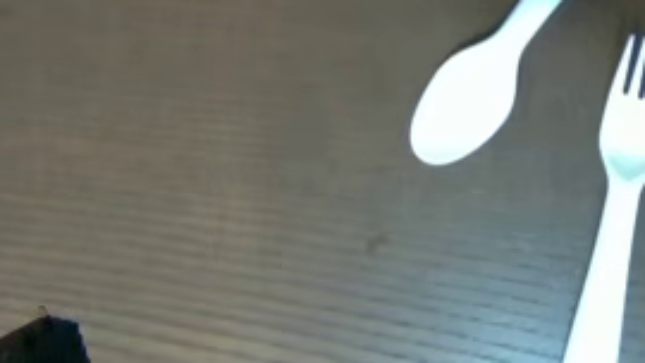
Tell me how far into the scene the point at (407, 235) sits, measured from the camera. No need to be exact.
Approx. 32 cm.
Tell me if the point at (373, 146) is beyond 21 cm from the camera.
Yes.
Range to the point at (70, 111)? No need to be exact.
Approx. 37 cm.
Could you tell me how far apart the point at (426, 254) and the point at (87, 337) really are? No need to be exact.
Approx. 16 cm.
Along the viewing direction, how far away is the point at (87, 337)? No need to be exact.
Approx. 37 cm.
